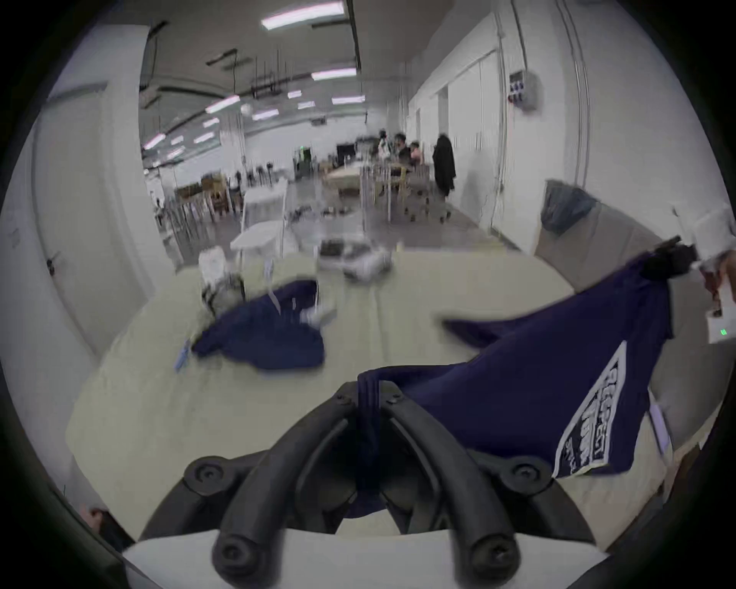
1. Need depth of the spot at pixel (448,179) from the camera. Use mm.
Estimated at 2361 mm.
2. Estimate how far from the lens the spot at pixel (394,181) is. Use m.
It's 3.361 m away.
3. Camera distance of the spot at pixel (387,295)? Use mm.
It's about 653 mm away.
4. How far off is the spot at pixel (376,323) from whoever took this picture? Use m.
Close to 0.557 m.
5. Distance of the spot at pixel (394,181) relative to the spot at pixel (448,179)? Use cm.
Looks like 123.9 cm.
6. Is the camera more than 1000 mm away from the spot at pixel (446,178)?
yes
